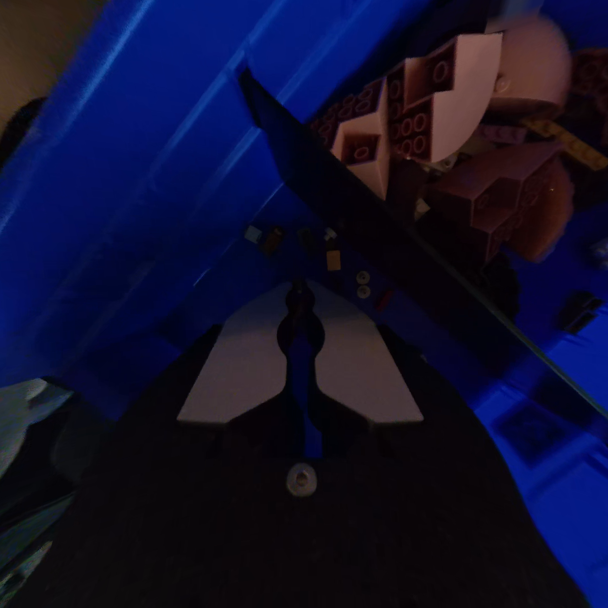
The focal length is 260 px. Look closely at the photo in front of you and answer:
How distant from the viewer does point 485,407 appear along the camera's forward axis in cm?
15.6

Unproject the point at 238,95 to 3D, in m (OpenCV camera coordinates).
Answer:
(-0.021, -0.067, 0.082)

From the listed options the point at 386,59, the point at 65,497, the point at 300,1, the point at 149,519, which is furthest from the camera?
the point at 65,497

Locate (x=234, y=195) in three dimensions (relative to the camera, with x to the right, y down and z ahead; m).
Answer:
(-0.033, -0.051, 0.121)

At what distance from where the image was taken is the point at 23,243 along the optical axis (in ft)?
0.22

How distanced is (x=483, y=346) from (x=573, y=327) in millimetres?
73

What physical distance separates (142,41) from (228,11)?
0.078 ft

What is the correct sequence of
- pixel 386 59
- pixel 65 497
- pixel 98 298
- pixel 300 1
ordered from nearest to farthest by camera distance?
pixel 300 1
pixel 98 298
pixel 386 59
pixel 65 497

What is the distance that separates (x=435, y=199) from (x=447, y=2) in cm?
9.2

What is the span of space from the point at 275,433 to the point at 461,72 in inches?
7.64

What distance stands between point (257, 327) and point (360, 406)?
0.149 ft

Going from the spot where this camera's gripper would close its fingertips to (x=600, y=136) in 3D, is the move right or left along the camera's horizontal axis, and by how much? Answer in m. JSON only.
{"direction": "right", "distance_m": 0.153}

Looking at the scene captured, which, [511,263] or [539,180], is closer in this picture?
[539,180]

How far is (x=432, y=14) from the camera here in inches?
5.09

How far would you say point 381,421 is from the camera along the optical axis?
64 millimetres

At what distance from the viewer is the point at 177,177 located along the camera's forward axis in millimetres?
88

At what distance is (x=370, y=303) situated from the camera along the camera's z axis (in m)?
0.15

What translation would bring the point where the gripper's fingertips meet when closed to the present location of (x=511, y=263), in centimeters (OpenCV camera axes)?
(12.2, -1.3, 0.5)

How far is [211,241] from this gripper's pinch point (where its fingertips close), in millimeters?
54

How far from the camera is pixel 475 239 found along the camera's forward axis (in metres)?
0.13

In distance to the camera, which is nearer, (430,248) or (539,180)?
(430,248)

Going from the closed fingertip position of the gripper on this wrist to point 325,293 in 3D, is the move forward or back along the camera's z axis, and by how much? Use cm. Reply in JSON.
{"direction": "back", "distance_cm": 3.0}

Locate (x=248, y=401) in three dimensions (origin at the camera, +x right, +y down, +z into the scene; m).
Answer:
(-0.015, 0.026, 0.068)

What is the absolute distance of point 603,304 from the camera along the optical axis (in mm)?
143

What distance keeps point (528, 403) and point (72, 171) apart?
0.700 ft

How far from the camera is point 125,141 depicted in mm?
66

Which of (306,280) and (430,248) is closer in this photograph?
(430,248)
